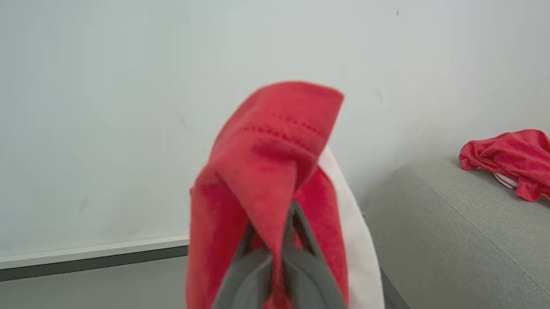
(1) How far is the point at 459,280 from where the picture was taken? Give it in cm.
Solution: About 50.0 cm.
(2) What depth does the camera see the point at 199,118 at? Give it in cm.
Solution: About 60.0 cm.
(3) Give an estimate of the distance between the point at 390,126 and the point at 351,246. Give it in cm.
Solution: About 71.0 cm.
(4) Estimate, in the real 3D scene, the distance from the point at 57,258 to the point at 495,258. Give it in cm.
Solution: About 84.9 cm.
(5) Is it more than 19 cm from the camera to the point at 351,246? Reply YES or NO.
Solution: NO.
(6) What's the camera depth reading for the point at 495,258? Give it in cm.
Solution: About 47.1 cm.
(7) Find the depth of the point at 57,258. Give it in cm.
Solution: About 63.5 cm.
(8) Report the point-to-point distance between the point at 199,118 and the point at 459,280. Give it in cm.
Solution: About 54.9 cm.
